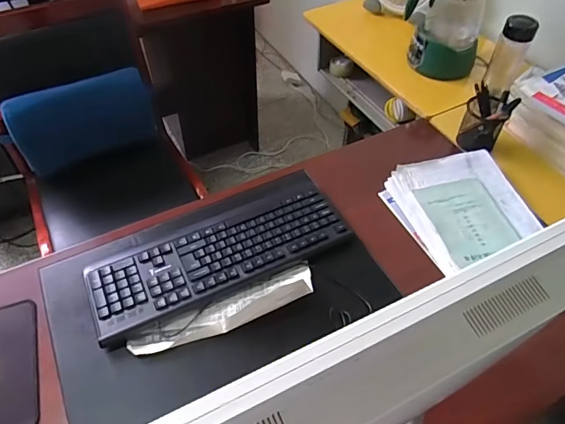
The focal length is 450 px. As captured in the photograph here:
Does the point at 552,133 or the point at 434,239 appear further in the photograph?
the point at 552,133

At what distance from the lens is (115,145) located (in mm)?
1301

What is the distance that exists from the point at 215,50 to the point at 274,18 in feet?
3.468

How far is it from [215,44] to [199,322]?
48.74 inches

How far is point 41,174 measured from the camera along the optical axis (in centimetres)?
129.1

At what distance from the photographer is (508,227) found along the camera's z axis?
814 mm

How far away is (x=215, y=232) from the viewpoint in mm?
803

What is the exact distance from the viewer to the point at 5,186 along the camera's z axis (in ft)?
5.382

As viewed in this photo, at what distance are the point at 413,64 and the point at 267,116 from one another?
1193mm

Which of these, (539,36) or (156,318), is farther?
(539,36)

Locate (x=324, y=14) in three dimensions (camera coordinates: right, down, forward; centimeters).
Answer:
(13.0, -61.3, 137.0)

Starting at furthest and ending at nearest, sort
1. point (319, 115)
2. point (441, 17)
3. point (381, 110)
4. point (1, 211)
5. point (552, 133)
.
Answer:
point (319, 115) > point (1, 211) > point (381, 110) > point (441, 17) > point (552, 133)

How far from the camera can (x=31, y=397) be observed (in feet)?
2.121

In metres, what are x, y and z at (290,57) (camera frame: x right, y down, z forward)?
(0.045, -0.899, 2.576)

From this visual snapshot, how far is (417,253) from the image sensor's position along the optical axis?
80.2cm

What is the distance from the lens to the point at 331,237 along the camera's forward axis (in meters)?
0.797

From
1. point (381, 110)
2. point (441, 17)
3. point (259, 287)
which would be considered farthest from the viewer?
point (381, 110)

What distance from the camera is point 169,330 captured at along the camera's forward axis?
0.703 metres

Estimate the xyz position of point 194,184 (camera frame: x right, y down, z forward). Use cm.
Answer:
(-26.3, -8.2, 135.4)

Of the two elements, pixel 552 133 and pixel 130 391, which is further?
pixel 552 133

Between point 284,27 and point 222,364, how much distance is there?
2257 millimetres

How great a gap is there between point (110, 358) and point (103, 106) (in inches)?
31.08

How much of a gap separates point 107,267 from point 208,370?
247 millimetres
